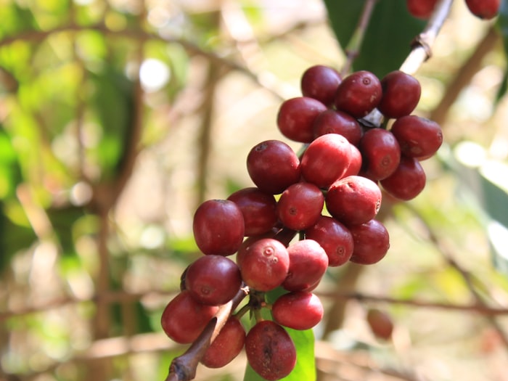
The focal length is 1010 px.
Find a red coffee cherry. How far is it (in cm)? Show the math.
Pixel: (270, 350)
Edge pixels: (257, 321), (281, 377)
Size in pixels = √((281 − 257)² + (377 − 321)²) = 61 px
Actual size ≈ 1.5 cm
Depth = focal length × actual size / size in pixels = 1010 × 1.5 / 61 = 24.8 cm
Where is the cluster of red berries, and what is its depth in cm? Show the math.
Pixel: (302, 213)
Edge pixels: (202, 363), (405, 74)
Size in pixels = √((405 − 202)² + (363 − 74)²) = 353 px
Actual size ≈ 8.8 cm
Depth = focal length × actual size / size in pixels = 1010 × 8.8 / 353 = 25.2 cm
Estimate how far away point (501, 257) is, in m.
0.43
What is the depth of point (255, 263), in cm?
23.4
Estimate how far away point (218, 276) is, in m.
0.23
